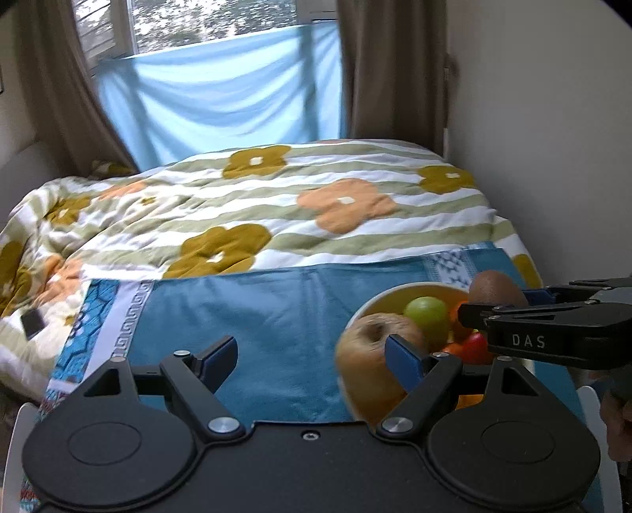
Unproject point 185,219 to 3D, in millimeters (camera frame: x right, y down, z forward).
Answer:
(-394, -171, 857)

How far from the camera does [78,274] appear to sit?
716 mm

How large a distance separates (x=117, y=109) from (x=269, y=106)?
856mm

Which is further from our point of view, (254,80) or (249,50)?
(254,80)

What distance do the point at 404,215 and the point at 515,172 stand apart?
50.0 cm

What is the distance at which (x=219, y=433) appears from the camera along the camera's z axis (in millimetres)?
58

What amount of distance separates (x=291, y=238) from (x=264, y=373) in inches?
19.36

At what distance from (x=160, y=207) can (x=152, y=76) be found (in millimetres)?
847

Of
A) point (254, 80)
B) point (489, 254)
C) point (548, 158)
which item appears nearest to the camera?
point (489, 254)

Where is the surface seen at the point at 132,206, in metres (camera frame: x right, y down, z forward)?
(-0.653, -0.247, 0.912)

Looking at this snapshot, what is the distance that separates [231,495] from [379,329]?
0.615ft

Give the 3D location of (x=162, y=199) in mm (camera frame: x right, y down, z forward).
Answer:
(-534, -267, 936)

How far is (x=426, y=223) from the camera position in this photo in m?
0.744

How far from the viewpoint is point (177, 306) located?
1.155 feet

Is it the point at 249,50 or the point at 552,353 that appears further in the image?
the point at 249,50

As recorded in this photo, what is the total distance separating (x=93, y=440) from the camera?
45 millimetres

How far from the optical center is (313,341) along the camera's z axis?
1.006ft

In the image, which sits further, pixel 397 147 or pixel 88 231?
pixel 397 147

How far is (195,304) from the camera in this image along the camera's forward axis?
354mm

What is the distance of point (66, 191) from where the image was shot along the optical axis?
98.7 centimetres

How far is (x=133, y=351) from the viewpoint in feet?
0.994

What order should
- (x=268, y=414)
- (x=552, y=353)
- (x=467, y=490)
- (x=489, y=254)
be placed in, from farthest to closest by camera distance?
(x=489, y=254) > (x=268, y=414) > (x=552, y=353) > (x=467, y=490)

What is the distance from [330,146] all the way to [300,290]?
2.974 feet
